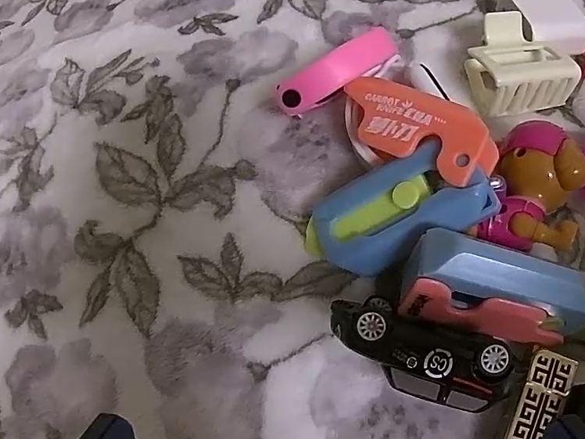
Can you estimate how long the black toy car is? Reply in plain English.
The length of the black toy car is about 6.7 cm.

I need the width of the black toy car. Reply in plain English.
In reality, the black toy car is 2.6 cm wide.

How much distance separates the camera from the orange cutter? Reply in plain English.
The range from the camera to the orange cutter is 17.9 cm.

